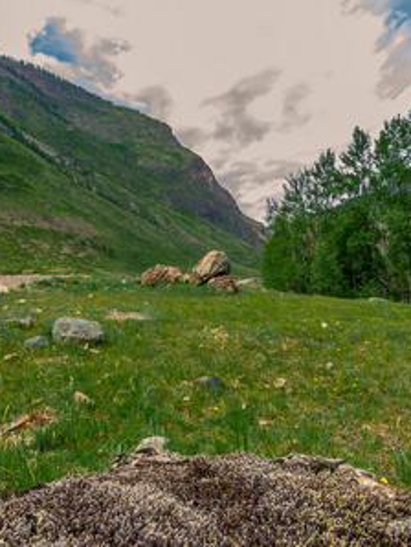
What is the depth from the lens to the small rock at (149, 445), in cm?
315.5
